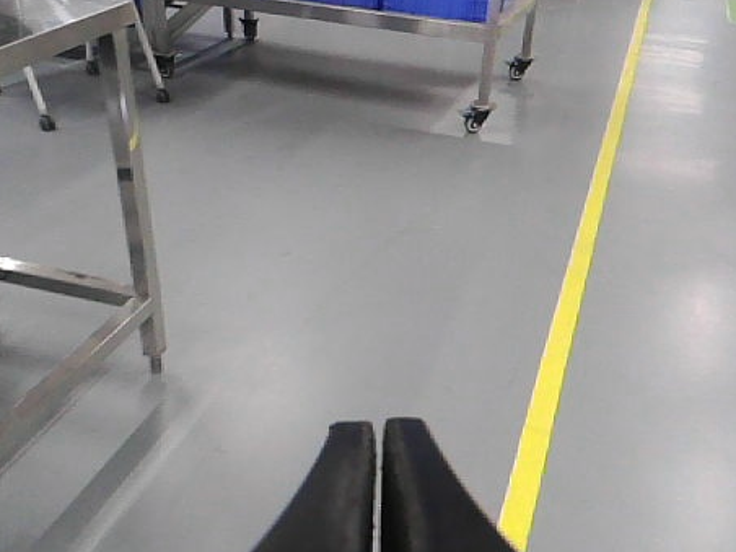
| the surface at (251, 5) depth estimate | 318.0 centimeters. |
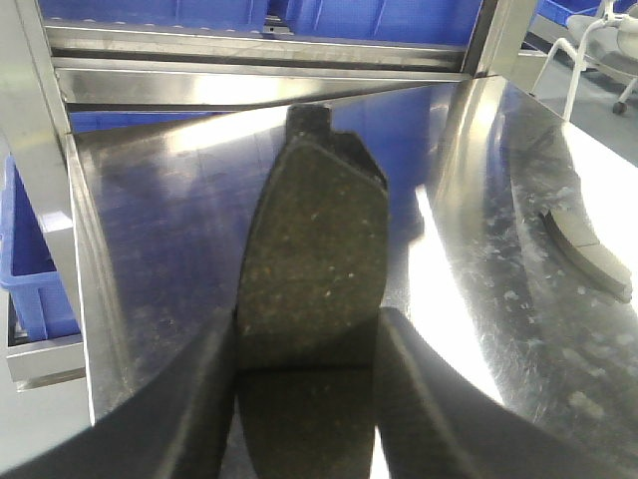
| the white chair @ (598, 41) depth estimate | 190.3 centimeters. |
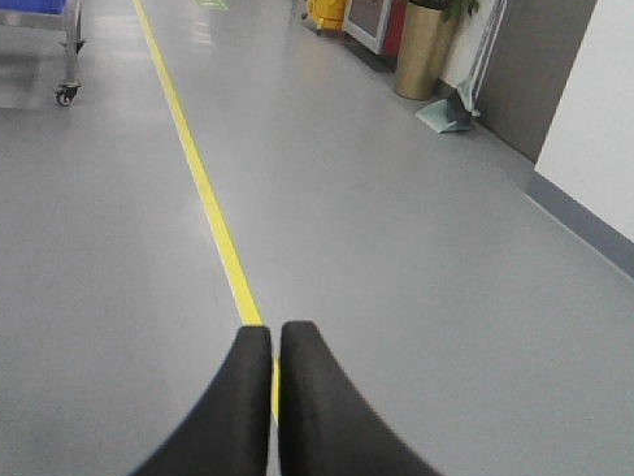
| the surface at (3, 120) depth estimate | 238.4 centimeters. |
